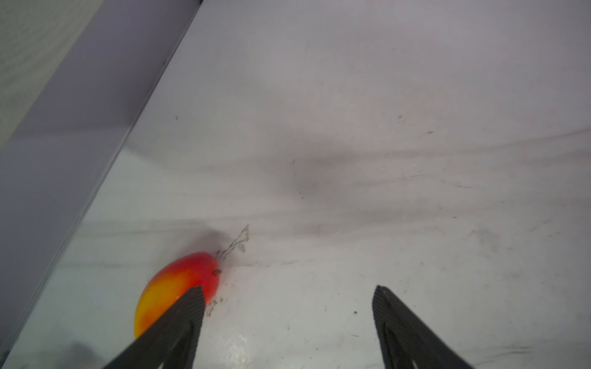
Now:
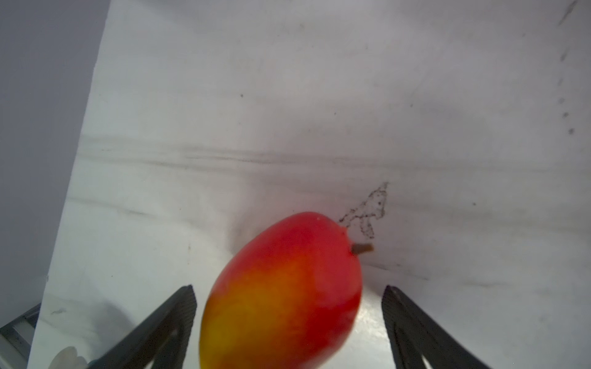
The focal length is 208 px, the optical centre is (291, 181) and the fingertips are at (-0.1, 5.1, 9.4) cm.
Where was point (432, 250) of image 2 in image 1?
[269, 251]
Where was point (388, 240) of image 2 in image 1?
[251, 250]
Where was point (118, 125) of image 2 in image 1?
[110, 214]
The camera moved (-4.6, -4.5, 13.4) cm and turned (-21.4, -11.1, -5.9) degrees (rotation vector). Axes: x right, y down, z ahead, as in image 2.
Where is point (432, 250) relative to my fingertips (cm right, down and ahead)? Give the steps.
Match in image 1: (269, 251)
Lens distortion: small
Without the rotation = (269, 251) rotated by (21.4, 11.1, 5.9) degrees = (307, 170)
Shift in x = 307 − 432 = -125 px
Pixels from centre = 307 − 291 = 16 px
Depth = (focal length × move right − pixels from centre × move ahead) ÷ shift = (208 × (-4.6) − 16 × 13.4) ÷ (-125) = (-956.8 − 214.4) ÷ (-125) = -1171.2 ÷ (-125) = 9.4 cm
Right of the camera ≈ 6.4 cm
Down from the camera ≈ 2.9 cm
Offset = (right, down, depth) − fingertips = (6.4, 2.9, 9.4) − (-0.1, 5.1, 9.4) = (6.5, -2.2, 0.0) cm
Between the fingers? no
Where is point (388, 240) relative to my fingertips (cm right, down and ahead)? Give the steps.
Match in image 1: (251, 250)
Lens distortion: small
Without the rotation = (251, 250) rotated by (21.4, 11.1, 5.9) degrees = (291, 167)
Shift in x = 291 − 388 = -97 px
Pixels from centre = 291 − 291 = 0 px
Depth = (focal length × move right − pixels from centre × move ahead) ÷ shift = (208 × (-4.6) − 0 × 13.4) ÷ (-97) = (-956.8 − 0) ÷ (-97) = -956.8 ÷ (-97) = 9.9 cm
Right of the camera ≈ 4.6 cm
Down from the camera ≈ 2.6 cm
Offset = (right, down, depth) − fingertips = (4.6, 2.6, 9.9) − (-0.1, 5.1, 9.4) = (4.7, -2.5, 0.5) cm
Between the fingers? no
